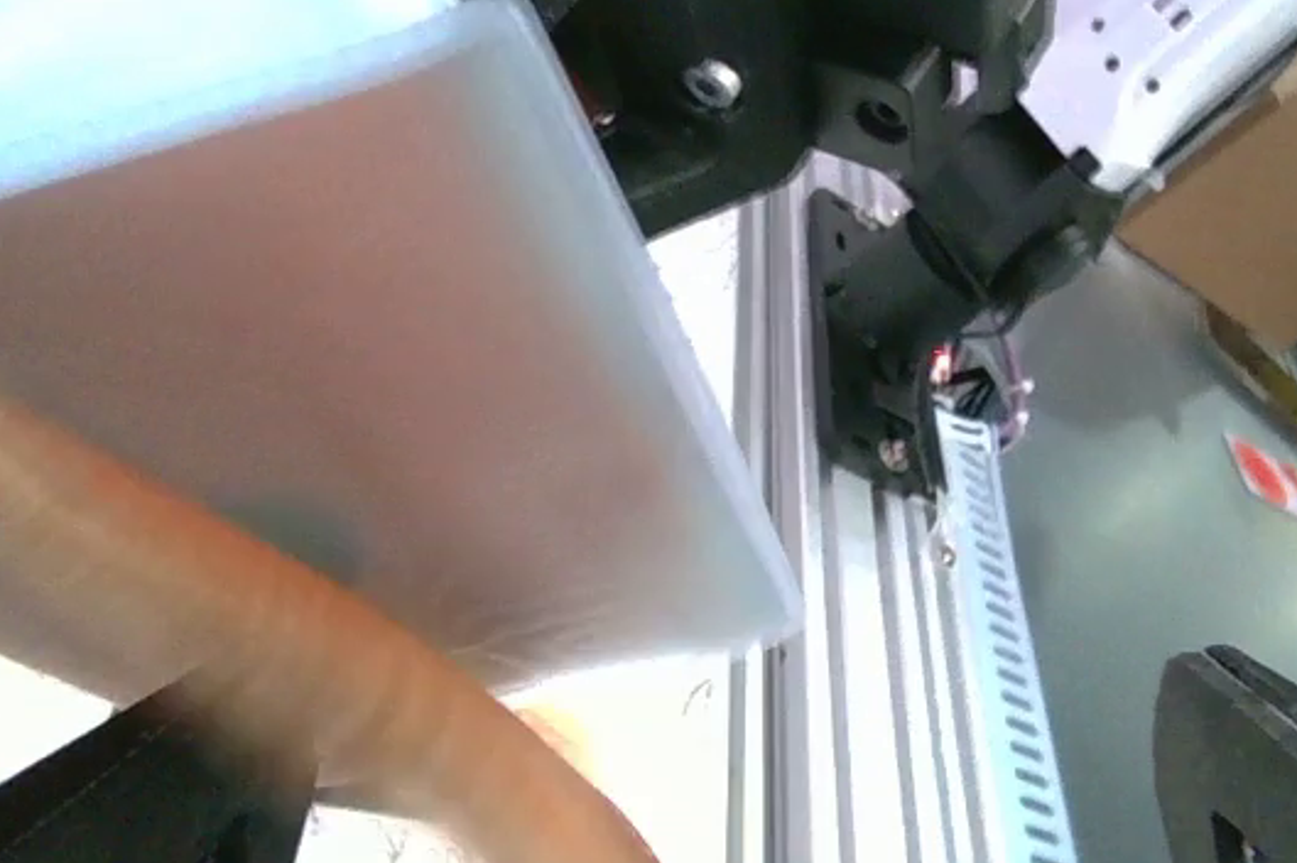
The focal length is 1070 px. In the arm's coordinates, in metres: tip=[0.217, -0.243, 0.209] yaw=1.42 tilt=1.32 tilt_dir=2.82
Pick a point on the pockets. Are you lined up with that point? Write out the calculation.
Pockets: at (283, 302)
Where the gripper would land if it went straight down: below the image
Offset right in the image ≈ -0.049 m
Offset up in the image ≈ 0.007 m
Image right, in the arm's axes = (cos(yaw), sin(yaw)) = (cos(1.42), sin(1.42)) = (0.150, 0.989)
Image up, in the arm's axes = (-sin(yaw), cos(yaw)) = (-0.989, 0.150)
Move = offset right × image right + offset up × image up = -0.049 × (0.150, 0.989) + 0.007 × (-0.989, 0.150) = (-0.014, -0.047) m
New position = tip + move = (0.217, -0.243) + (-0.014, -0.047) = (0.203, -0.290) m
Length of the move = √((-0.014)² + (-0.047)²) = 0.049 m
Lined up (within 0.02 m)? 0.049 ≥ 0.02, so no
